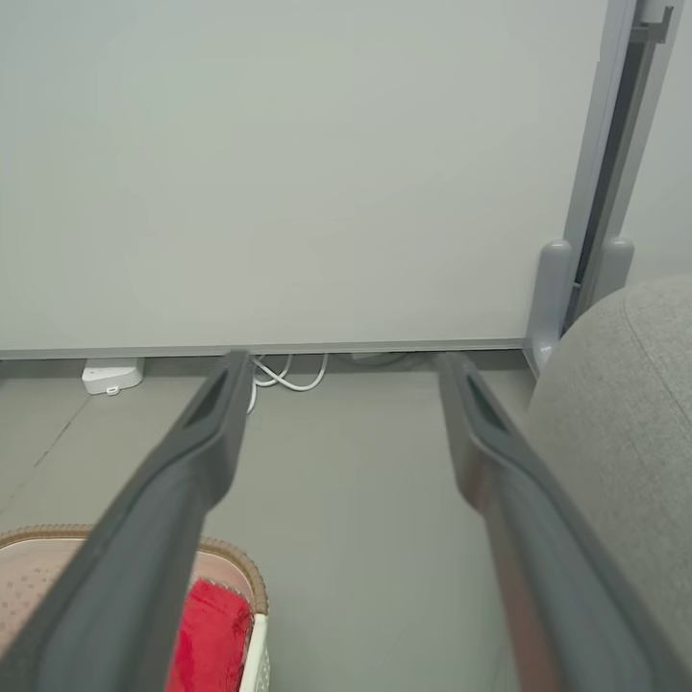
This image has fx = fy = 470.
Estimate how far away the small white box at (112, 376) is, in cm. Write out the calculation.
True size: about 10.0 cm
Edges: (82, 376), (142, 376)
Apparent size = 142 - 82 = 60 px
Depth = focal length * true size / apparent size = 470 * 10.0 / 60 = 78.3 cm
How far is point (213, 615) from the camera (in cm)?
40.5
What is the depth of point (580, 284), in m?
0.666
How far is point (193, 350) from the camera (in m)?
0.765
